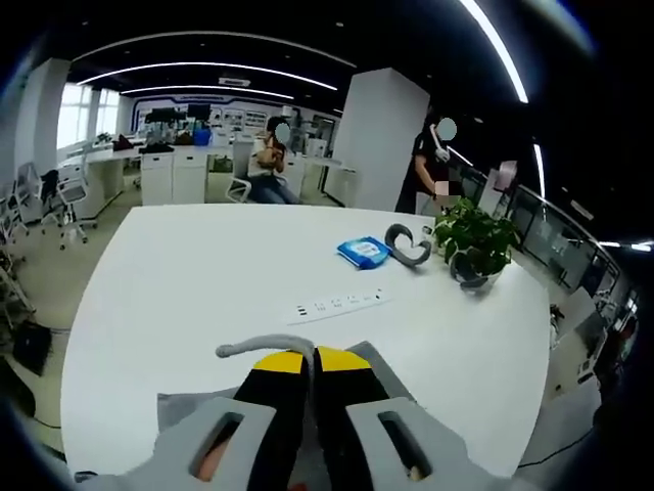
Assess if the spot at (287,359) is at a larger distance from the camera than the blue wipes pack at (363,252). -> No
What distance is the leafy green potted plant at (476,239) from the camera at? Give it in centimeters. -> Approx. 65.0 centimeters
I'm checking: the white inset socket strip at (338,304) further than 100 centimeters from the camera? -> No
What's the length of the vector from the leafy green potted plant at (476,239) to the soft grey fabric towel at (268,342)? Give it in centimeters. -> Approx. 81.9 centimeters
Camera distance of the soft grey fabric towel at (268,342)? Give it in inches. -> Approx. 4.8 inches
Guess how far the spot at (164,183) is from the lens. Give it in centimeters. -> Approx. 187.5 centimeters
